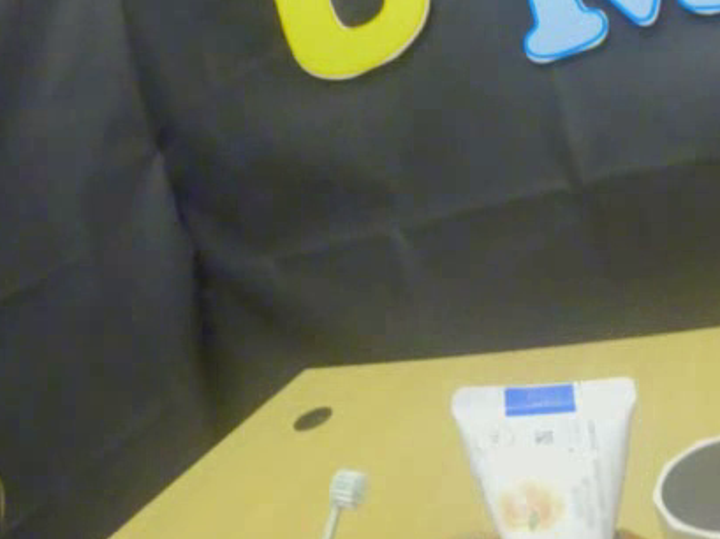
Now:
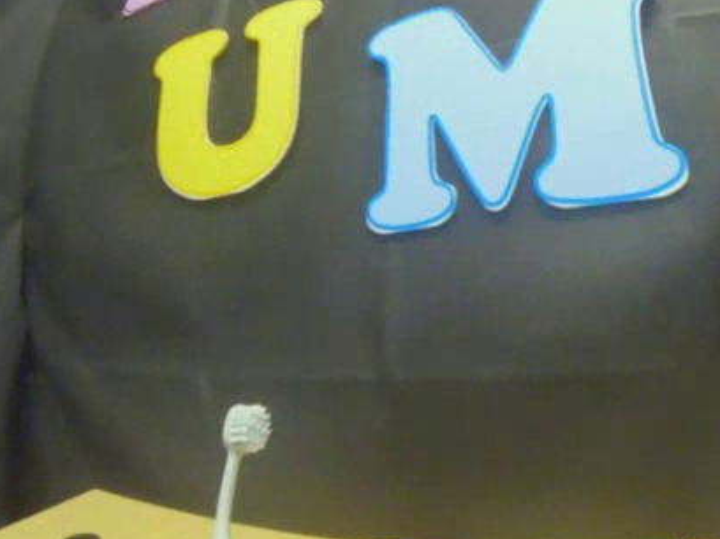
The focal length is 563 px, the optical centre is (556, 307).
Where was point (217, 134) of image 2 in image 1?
[350, 18]
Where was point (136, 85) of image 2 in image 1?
[244, 2]
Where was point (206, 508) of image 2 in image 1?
[420, 351]
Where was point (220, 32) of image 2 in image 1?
out of view
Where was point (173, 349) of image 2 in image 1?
[360, 214]
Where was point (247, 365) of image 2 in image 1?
[437, 206]
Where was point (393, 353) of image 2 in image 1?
[582, 166]
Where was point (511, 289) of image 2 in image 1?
[679, 92]
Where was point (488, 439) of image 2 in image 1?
[684, 229]
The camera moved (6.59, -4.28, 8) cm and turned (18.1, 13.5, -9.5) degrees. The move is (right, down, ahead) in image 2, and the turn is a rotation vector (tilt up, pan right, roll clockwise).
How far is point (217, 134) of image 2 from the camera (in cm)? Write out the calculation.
Match in image 1: (350, 18)
Lens distortion: too large to triangulate
Depth ≈ 63.0 cm
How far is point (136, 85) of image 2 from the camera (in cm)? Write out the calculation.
Match in image 1: (244, 2)
Lens distortion: too large to triangulate
Depth ≈ 64.2 cm
